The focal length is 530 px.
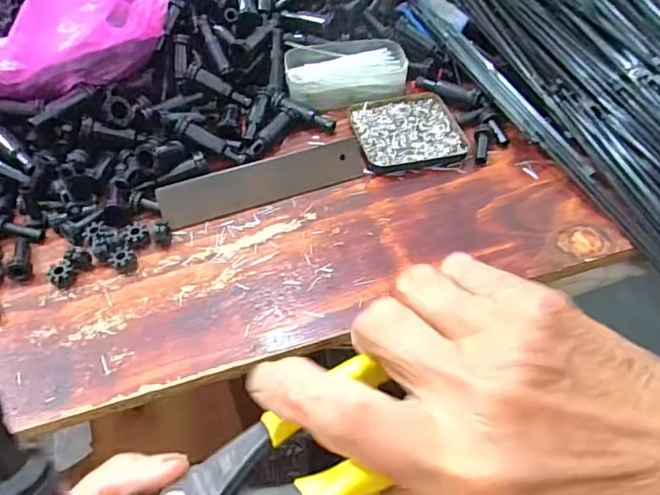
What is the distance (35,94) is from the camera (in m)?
0.462

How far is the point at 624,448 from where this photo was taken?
15.6 centimetres

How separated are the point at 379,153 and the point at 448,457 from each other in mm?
369

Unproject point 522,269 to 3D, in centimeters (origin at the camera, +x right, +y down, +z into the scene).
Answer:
(14.9, 1.7, 41.2)

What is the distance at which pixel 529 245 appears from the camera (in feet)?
1.402

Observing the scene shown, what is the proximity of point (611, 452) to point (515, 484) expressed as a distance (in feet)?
0.108

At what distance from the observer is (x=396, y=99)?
541 mm

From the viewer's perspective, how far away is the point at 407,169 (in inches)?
19.03

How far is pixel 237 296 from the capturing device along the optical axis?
399mm

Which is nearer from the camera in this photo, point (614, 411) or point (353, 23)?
point (614, 411)

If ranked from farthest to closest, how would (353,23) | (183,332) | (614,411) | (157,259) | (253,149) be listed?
(353,23), (253,149), (157,259), (183,332), (614,411)

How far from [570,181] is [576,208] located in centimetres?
2.8

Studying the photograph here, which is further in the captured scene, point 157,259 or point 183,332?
point 157,259

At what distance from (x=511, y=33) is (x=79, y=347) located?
49.3 centimetres

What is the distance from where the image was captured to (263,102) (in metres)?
0.522

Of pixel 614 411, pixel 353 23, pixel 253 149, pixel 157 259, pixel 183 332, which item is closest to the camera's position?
pixel 614 411

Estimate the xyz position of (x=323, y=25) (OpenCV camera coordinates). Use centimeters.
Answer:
(-0.6, -22.1, 53.1)

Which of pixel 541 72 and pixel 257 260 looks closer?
pixel 257 260

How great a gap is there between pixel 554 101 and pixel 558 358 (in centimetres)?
39.2

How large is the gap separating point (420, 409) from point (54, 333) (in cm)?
31.6

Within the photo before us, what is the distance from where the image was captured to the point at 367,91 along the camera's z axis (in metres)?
0.529

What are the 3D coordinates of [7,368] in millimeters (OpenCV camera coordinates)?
(-219, 82, 362)

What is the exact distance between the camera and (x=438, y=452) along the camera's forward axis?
151 millimetres
